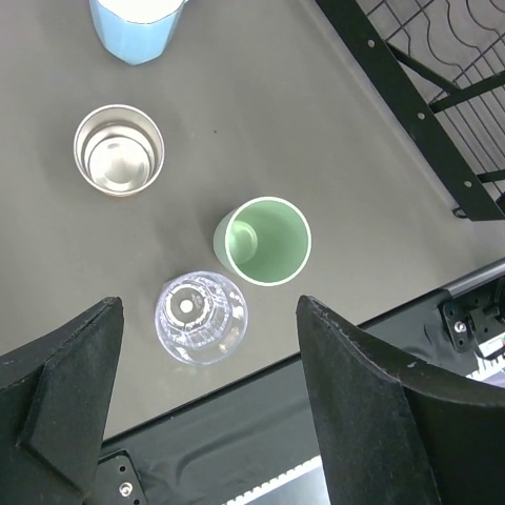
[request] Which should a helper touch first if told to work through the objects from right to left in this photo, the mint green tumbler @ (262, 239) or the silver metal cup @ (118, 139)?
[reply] the mint green tumbler
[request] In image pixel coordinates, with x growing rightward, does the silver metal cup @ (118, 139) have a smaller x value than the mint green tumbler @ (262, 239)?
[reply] yes
